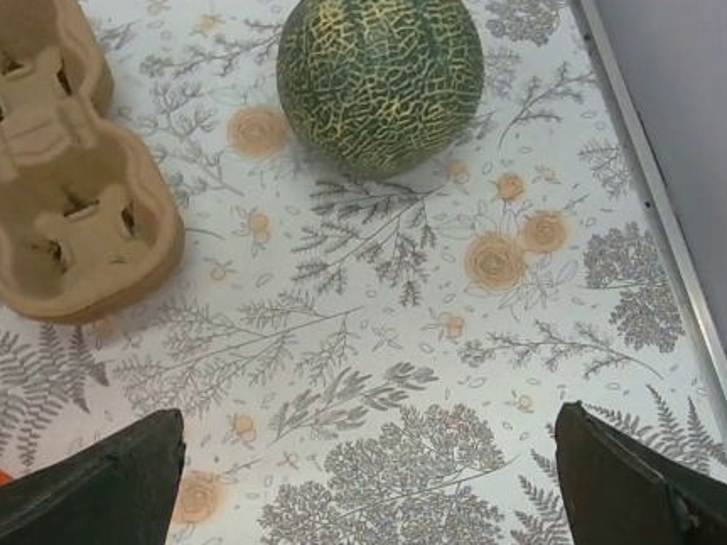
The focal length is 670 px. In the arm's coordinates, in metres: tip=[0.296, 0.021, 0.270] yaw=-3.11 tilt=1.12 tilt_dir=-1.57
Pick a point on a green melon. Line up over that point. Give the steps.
Green melon: at (380, 53)
Going straight down, the gripper lands at: (352, 477)
Gap right in the picture ≈ 0.012 m
Gap up in the picture ≈ 0.206 m
Picture right, in the arm's axes = (cos(yaw), sin(yaw)) = (cos(-3.11), sin(-3.11)) = (-1.000, -0.032)
Picture up, in the arm's axes = (-sin(yaw), cos(yaw)) = (0.032, -1.000)
Move = gap right × picture right + gap up × picture up = 0.012 × (-1.000, -0.032) + 0.206 × (0.032, -1.000) = (-0.005, -0.206) m
Target = tip + move = (0.296, 0.021) + (-0.005, -0.206) = (0.291, -0.185) m
Distance to move = √((-0.005)² + (-0.206)²) = 0.206 m
Already lined up (within 0.02 m)? 0.206 ≥ 0.02, so no
